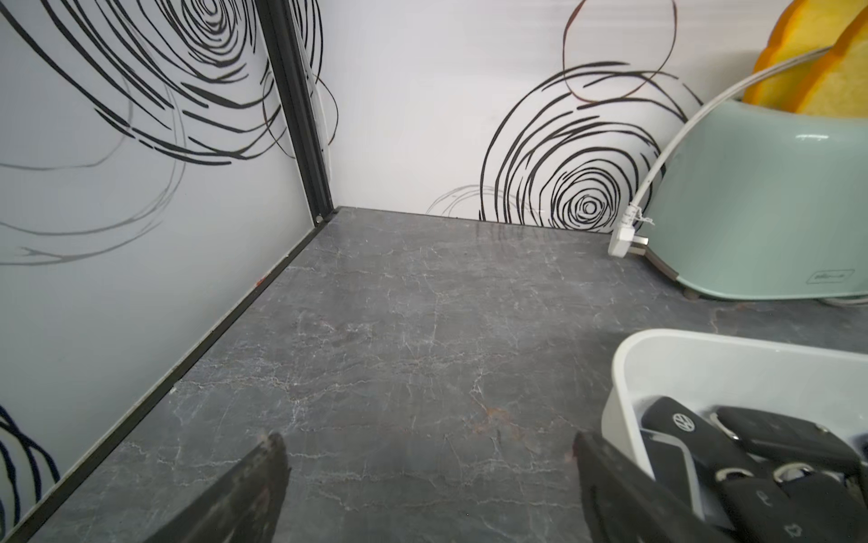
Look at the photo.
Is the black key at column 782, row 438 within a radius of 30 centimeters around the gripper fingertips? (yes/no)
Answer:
Yes
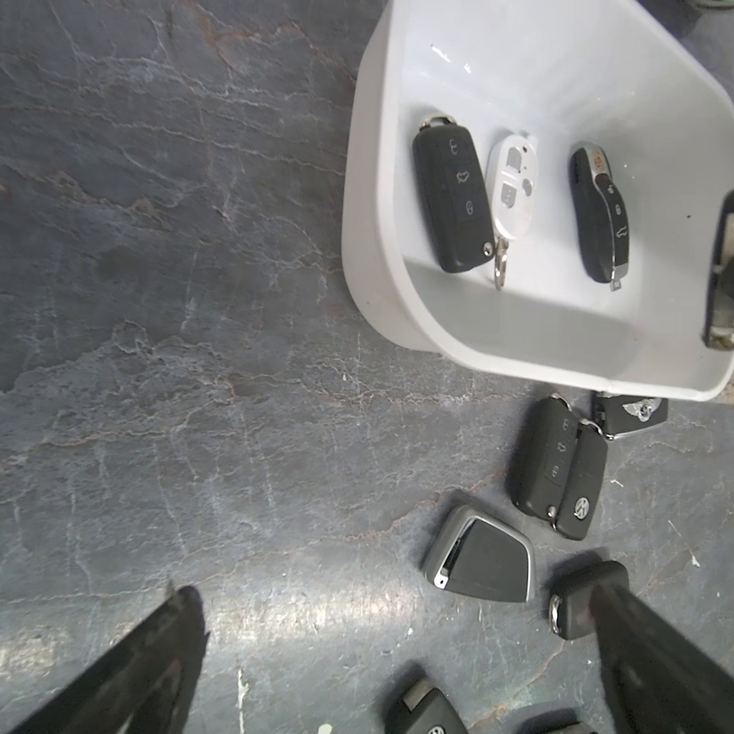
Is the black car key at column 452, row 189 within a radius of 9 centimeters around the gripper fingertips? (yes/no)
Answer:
No
